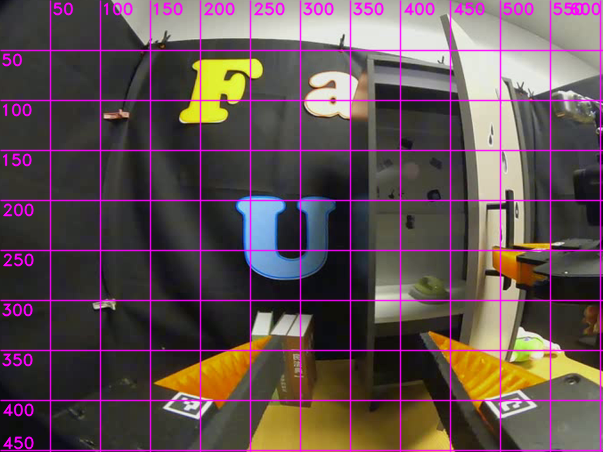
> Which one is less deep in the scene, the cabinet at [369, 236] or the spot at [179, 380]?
the spot at [179, 380]
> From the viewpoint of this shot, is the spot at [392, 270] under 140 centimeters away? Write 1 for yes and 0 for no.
1
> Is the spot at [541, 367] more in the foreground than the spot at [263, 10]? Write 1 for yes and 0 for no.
1
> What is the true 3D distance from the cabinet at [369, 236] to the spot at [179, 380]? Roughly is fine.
48 centimeters
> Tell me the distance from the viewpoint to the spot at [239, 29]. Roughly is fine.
95 centimeters
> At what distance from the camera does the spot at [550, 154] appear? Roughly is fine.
94 centimeters
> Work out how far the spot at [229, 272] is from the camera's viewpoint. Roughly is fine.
92 centimeters
